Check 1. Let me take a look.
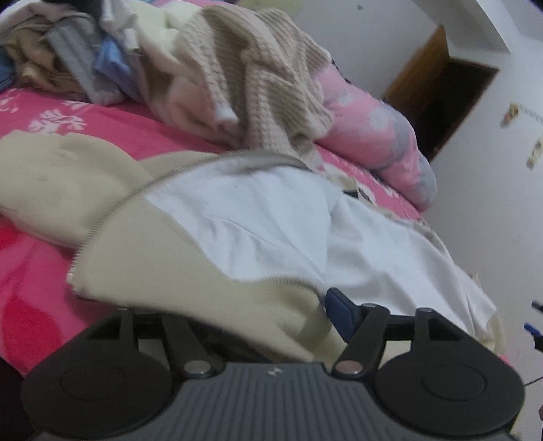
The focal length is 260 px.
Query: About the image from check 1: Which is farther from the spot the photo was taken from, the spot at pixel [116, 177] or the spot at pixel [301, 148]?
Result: The spot at pixel [301, 148]
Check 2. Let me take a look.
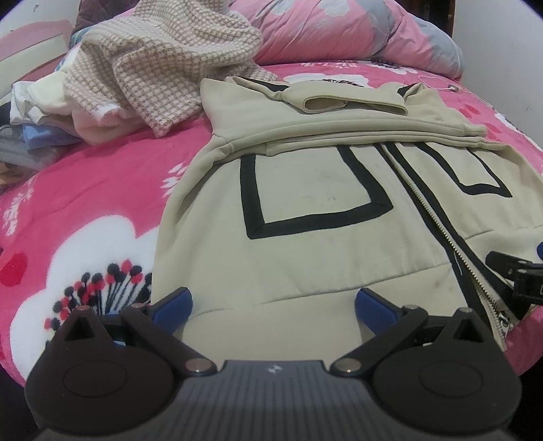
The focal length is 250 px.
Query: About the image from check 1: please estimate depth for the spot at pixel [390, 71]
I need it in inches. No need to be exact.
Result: 84 inches
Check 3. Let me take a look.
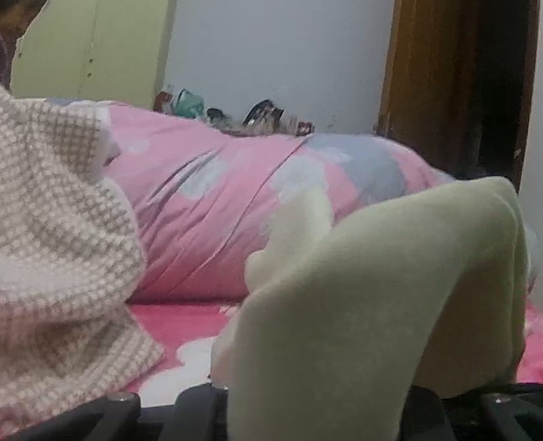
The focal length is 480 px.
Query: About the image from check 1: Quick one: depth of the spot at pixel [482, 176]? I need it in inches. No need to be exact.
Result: 55 inches
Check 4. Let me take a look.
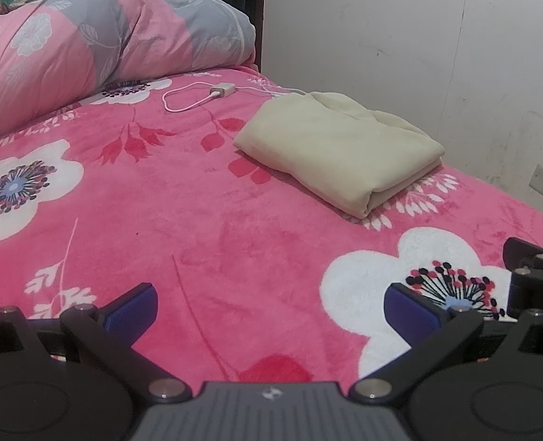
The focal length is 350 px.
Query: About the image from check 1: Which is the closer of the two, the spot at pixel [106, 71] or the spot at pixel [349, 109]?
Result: The spot at pixel [106, 71]
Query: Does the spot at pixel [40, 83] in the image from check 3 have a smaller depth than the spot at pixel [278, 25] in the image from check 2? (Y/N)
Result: N
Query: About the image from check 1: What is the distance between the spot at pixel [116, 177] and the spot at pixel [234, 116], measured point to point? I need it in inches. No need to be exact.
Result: 8 inches
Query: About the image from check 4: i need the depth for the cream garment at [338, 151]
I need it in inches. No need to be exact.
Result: 17 inches
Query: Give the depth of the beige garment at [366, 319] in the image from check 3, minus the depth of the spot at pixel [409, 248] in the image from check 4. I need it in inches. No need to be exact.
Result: -11 inches
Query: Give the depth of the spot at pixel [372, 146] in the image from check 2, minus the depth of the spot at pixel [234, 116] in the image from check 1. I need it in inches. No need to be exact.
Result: -3 inches
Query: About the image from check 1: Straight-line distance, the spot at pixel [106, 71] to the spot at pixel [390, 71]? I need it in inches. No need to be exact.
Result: 107 inches
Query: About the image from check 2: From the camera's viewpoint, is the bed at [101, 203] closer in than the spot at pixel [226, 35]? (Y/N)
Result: Y
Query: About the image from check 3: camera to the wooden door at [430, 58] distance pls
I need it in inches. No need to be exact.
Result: 97 inches
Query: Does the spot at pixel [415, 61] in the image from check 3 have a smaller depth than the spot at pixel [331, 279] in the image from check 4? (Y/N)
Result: N
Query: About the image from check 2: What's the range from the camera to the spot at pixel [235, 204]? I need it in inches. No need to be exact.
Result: 8 inches
